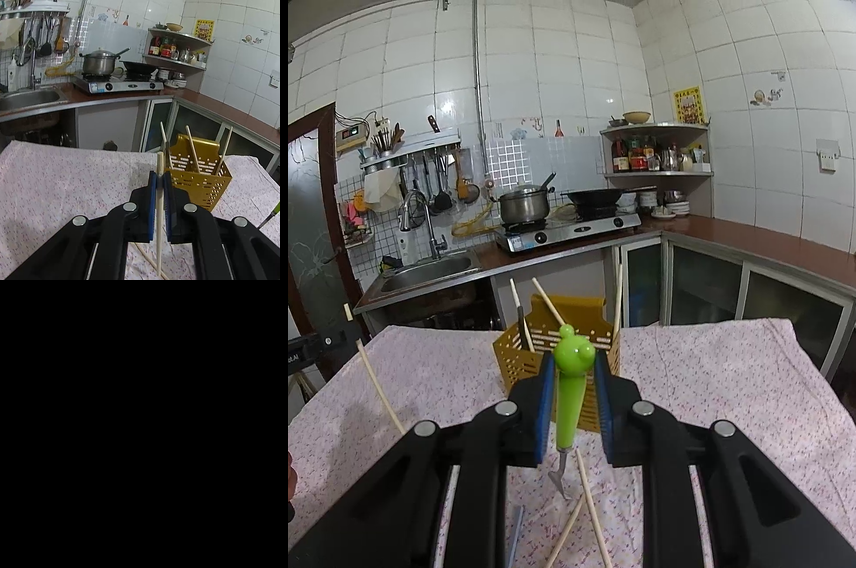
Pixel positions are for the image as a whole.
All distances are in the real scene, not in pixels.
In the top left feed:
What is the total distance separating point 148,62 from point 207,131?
1.079 metres

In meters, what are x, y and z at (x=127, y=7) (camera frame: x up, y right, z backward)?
(1.318, -0.178, -1.217)

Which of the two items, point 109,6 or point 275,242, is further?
point 109,6

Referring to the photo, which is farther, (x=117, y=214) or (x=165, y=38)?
(x=165, y=38)

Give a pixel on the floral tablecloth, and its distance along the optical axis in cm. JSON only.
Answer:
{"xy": [49, 186], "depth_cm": 35.2}

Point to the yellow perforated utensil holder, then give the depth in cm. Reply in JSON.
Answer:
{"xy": [198, 182], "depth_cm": 31.1}

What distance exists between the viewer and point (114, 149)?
1362 mm

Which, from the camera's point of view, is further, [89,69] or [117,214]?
[89,69]

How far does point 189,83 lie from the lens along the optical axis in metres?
1.896

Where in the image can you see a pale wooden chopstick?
(159,221)

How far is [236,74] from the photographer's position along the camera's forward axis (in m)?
1.422

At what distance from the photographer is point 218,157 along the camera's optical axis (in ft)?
1.192

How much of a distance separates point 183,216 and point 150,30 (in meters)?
1.923

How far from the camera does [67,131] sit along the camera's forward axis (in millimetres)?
1094

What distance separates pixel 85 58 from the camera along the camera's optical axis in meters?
1.010

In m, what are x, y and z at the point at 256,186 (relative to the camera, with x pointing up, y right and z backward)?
(-0.179, 0.423, -0.463)

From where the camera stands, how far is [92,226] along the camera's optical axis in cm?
7.0

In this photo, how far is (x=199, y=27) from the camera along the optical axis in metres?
1.557

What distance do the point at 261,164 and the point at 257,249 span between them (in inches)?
49.93

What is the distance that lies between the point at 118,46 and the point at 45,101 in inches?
38.90
